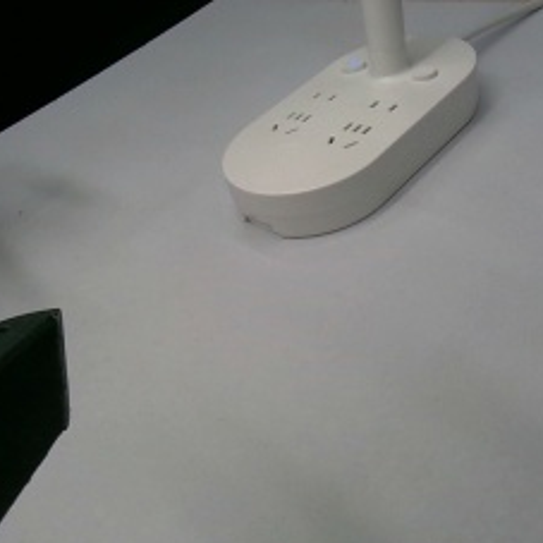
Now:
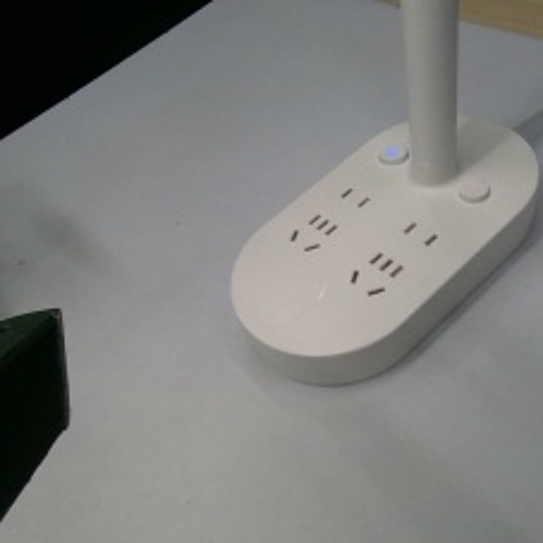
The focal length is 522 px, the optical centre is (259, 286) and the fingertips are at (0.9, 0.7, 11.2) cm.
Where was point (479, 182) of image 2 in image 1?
[428, 66]
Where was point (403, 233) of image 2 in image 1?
[368, 108]
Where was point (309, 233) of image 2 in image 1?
[288, 123]
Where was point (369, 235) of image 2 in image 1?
[340, 114]
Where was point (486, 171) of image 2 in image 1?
[433, 61]
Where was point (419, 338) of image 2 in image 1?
[394, 185]
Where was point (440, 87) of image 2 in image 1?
out of view
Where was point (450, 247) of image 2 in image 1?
[410, 108]
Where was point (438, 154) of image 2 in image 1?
[391, 46]
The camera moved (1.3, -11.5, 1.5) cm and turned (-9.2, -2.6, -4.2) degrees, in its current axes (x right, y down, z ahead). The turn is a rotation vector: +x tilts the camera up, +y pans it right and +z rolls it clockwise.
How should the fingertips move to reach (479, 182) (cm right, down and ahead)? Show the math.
Same point in image 1: (428, 66)
Lens distortion: small
Corrected for the turn = (428, 66) rotated by (9.2, 2.6, 4.2) degrees = (491, -30)
Disparity in y = -30 - 182 = -212 px
Pixels from centre = -30 - 286 = -316 px
Depth = (focal length · move down - pixels from centre · move ahead) / disparity = (522 · (-11.5) - (-316) · 1.5) / (-212) = (-6003 - (-474)) / (-212) = -5529 / (-212) = 26.1 cm
Right of the camera = (x - centre x) · depth / focal length = (479 - 259) · 26.1 / 522 = 11.0 cm
Down from the camera = (y - centre y) · depth / focal length = (182 - 286) · 26.1 / 522 = -5.2 cm
Offset = (right, down, depth) - fingertips = (11.0, -5.2, 26.1) - (0.9, 0.7, 11.2) = (10.1, -5.9, 14.9) cm
Between the fingers? no
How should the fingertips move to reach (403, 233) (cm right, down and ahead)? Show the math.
Same point in image 1: (368, 108)
Lens distortion: small
Corrected for the turn = (368, 108) rotated by (9.2, 2.6, 4.2) degrees = (419, 16)
Disparity in y = 16 - 233 = -217 px
Pixels from centre = 16 - 286 = -270 px
Depth = (focal length · move down - pixels from centre · move ahead) / disparity = (522 · (-11.5) - (-270) · 1.5) / (-217) = (-6003 - (-405)) / (-217) = -5598 / (-217) = 25.8 cm
Right of the camera = (x - centre x) · depth / focal length = (403 - 259) · 25.8 / 522 = 7.1 cm
Down from the camera = (y - centre y) · depth / focal length = (233 - 286) · 25.8 / 522 = -2.6 cm
Offset = (right, down, depth) - fingertips = (7.1, -2.6, 25.8) - (0.9, 0.7, 11.2) = (6.2, -3.3, 14.6) cm
Between the fingers? no
